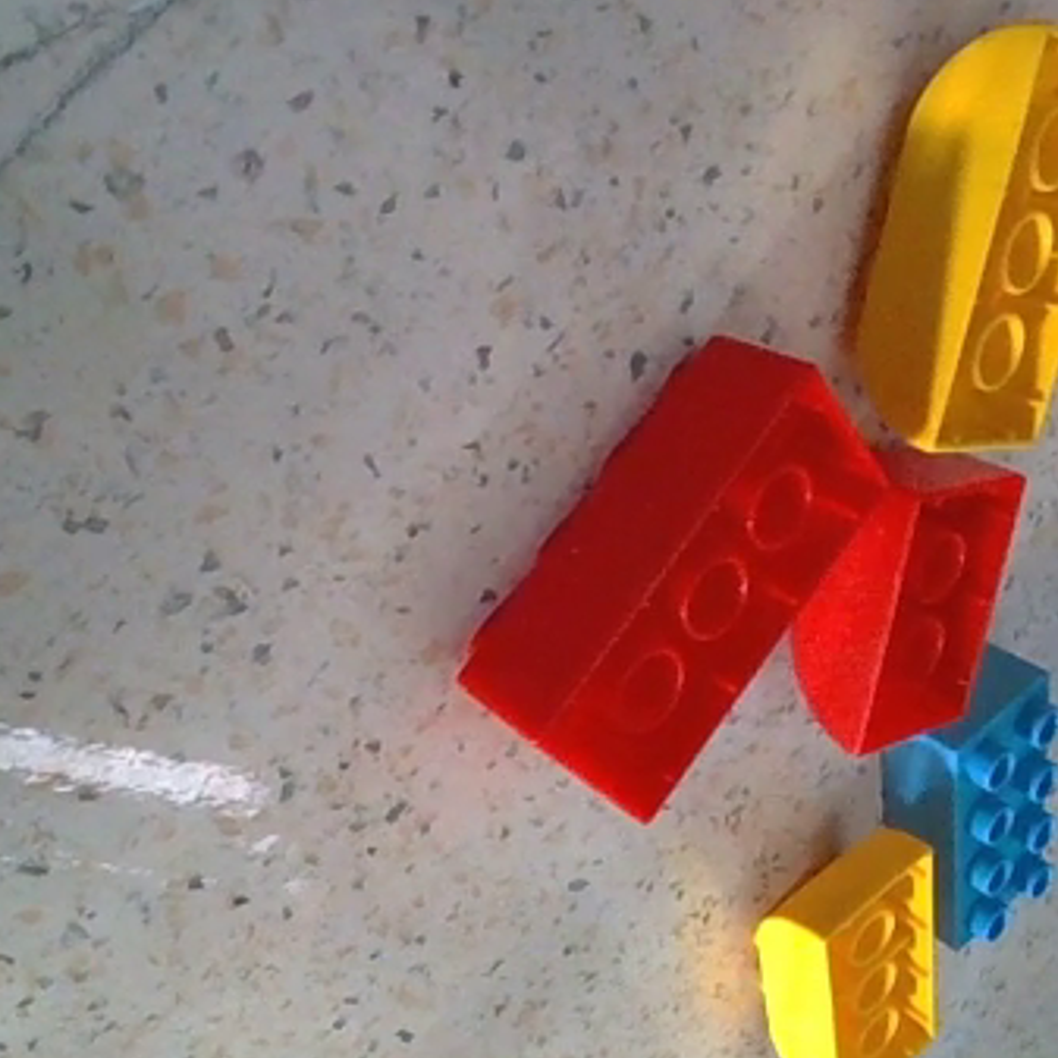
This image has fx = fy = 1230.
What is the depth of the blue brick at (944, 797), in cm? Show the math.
Physical span: about 3.6 cm
Endpoints: (882, 795), (1045, 801)
Apparent span = sqrt((1045 - 882)^2 + (801 - 795)^2) = 163 px
Depth = focal length * physical span / apparent span = 1230 * 3.6 / 163 = 27.2 cm
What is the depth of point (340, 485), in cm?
15.5
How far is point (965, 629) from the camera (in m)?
0.218
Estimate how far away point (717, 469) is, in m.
0.165
